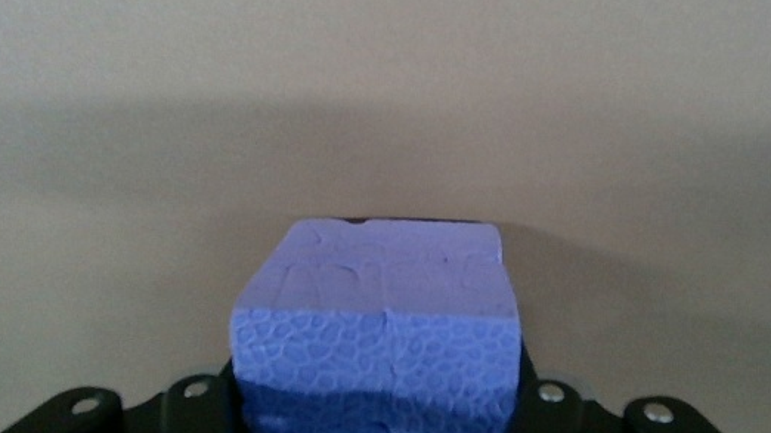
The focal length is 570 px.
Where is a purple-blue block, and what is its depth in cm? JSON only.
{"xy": [377, 343], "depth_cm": 10.9}
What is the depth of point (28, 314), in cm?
18.8
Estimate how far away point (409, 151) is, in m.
0.164
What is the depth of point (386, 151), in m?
0.165
